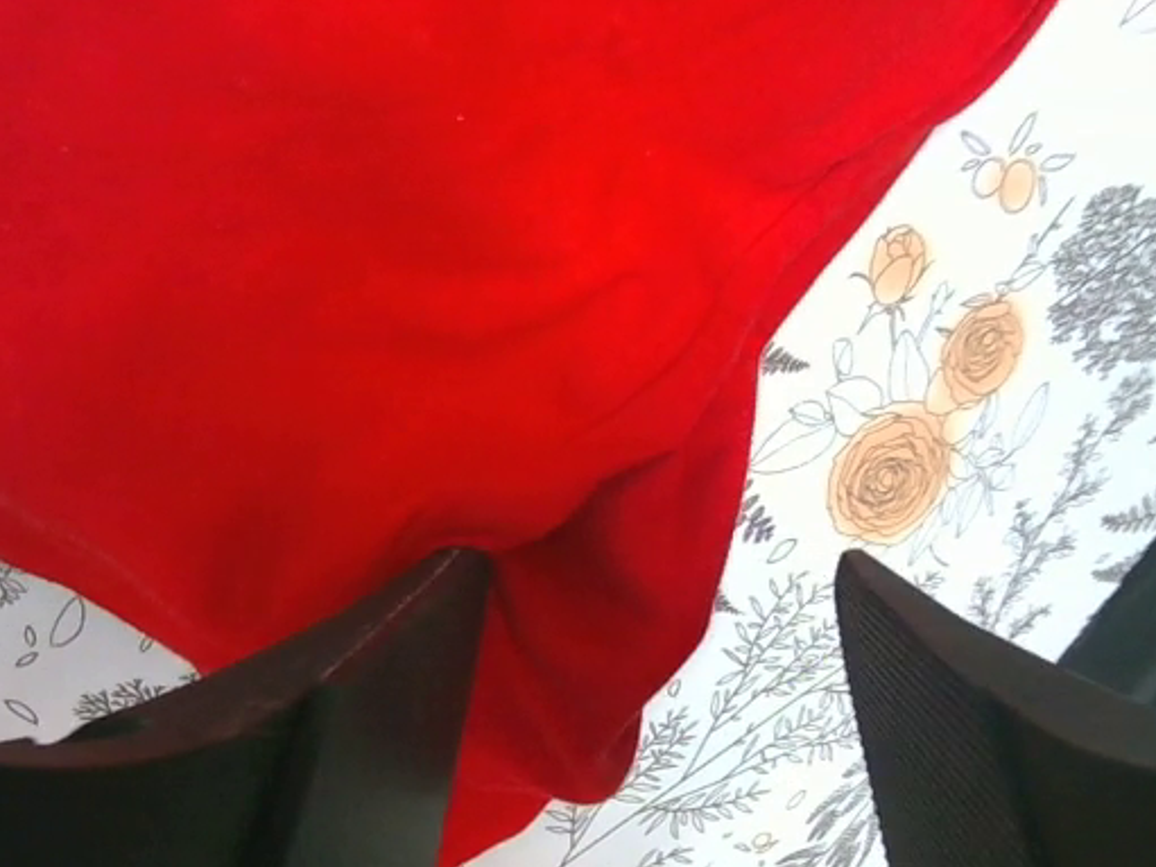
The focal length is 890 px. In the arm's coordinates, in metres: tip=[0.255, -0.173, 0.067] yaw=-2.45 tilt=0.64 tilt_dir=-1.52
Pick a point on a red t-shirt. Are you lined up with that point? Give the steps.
Red t-shirt: at (390, 234)
Where the gripper would land if it went straight down: (627, 537)
Gap right in the picture ≈ -0.035 m
Gap up in the picture ≈ 0.054 m
Picture right, in the arm's axes = (cos(yaw), sin(yaw)) = (cos(-2.45), sin(-2.45)) = (-0.770, -0.638)
Picture up, in the arm's axes = (-sin(yaw), cos(yaw)) = (0.638, -0.770)
Move = gap right * picture right + gap up * picture up = -0.035 * (-0.770, -0.638) + 0.054 * (0.638, -0.770) = (0.061, -0.019) m
Target = tip + move = (0.255, -0.173) + (0.061, -0.019) = (0.316, -0.192) m
Length of the move = sqrt(0.061^2 + (-0.019)^2) = 0.064 m
Lined up (within 0.02 m)? 0.064 >= 0.02, so no
